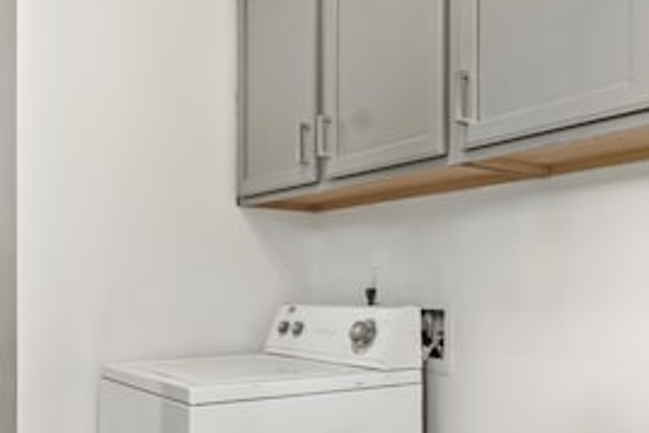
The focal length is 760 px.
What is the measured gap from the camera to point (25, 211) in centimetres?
224

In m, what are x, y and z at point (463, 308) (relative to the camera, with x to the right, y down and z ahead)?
(0.39, 0.26, 2.06)

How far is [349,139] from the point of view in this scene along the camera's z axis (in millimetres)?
2044

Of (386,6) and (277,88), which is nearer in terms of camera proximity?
(386,6)

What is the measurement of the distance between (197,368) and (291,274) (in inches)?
28.6

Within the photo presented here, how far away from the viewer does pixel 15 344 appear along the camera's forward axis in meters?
2.21

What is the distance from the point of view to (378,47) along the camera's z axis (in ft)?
6.42

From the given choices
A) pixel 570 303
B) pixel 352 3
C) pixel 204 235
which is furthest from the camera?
pixel 204 235

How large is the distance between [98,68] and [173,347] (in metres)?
0.87

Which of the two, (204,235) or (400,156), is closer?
(400,156)

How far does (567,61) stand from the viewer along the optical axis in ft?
4.70

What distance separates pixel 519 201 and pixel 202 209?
1.09 m

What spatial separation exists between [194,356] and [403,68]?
117 centimetres

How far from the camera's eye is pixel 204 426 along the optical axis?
1.67 m

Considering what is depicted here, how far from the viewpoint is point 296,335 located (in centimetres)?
235

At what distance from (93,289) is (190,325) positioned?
1.06 feet

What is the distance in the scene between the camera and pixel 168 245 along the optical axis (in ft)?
8.09

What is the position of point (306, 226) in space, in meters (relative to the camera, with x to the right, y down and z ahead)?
(-0.06, 0.04, 2.78)

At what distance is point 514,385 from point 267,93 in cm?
118

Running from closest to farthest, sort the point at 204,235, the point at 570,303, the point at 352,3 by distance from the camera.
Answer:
the point at 570,303
the point at 352,3
the point at 204,235

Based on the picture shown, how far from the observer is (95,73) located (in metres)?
2.39

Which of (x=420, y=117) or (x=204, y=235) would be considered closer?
(x=420, y=117)

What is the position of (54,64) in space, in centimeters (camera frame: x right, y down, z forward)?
(-76, -42, 233)
